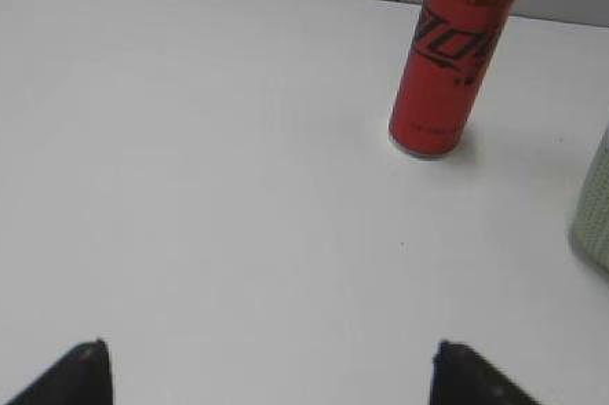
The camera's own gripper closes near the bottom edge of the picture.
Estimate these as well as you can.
### With depth held fixed, what translation aligns the gripper with the can? Reply in plain English.
12.9 centimeters right and 1.2 centimeters up to line up with the can.

